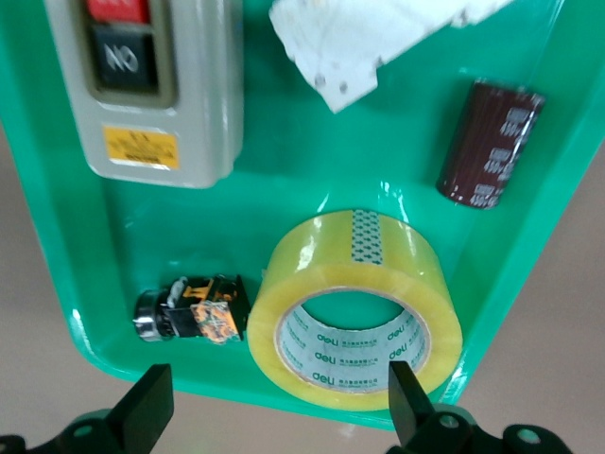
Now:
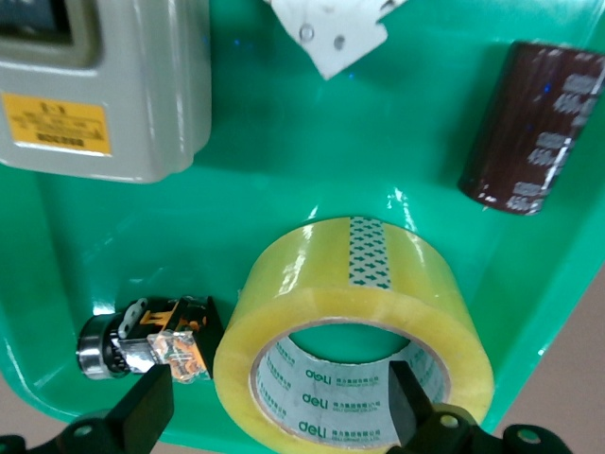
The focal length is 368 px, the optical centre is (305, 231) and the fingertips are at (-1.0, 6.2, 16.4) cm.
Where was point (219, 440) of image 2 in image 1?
[246, 393]
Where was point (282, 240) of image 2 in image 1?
[297, 229]
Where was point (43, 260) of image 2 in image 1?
[104, 246]
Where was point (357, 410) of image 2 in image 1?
[359, 365]
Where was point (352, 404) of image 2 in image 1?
[355, 360]
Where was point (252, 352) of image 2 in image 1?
[277, 315]
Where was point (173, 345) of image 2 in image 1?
[211, 313]
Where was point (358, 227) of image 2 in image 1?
[359, 218]
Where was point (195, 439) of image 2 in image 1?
[225, 392]
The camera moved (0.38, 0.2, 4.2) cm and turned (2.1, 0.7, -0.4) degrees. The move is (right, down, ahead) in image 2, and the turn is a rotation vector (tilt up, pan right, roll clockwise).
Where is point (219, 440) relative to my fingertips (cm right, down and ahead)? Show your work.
In image 1: (246, 393)
Lens distortion: small
Without the rotation = (246, 393) rotated by (-2.1, -0.7, 0.4) degrees = (239, 409)
Disparity in y = 409 - 440 = -31 px
Pixels from centre = 409 - 231 = 178 px
Depth = (focal length * move down - pixels from centre * move ahead) / disparity = (368 * 0.2 - 178 * 4.2) / (-31) = (73.6 - 747.6) / (-31) = -674 / (-31) = 21.7 cm
Right of the camera ≈ -5.1 cm
Down from the camera ≈ 12.5 cm
From the fingertips = (right, down, depth) - fingertips = (-5.1, 12.5, 21.7) - (-1.0, 6.2, 16.4) = (-4.1, 6.3, 5.3) cm
Would the fingertips close on that exact spot? no
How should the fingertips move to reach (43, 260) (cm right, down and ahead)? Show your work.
In image 1: (104, 246)
Lens distortion: small
Without the rotation = (104, 246) rotated by (-2.1, -0.7, 0.4) degrees = (98, 258)
Disparity in x = 98 - 43 = 55 px
Pixels from centre = 98 - 305 = -207 px
Depth = (focal length * move right - pixels from centre * move ahead) / disparity = (368 * 0.38 - (-207) * 4.2) / 55 = (139.84 - (-869.4)) / 55 = 1009.24 / 55 = 18.3 cm
Right of the camera ≈ -13.2 cm
Down from the camera ≈ 1.5 cm
From the fingertips = (right, down, depth) - fingertips = (-13.2, 1.5, 18.3) - (-1.0, 6.2, 16.4) = (-12.2, -4.7, 1.9) cm
Would the fingertips close on that exact spot? no
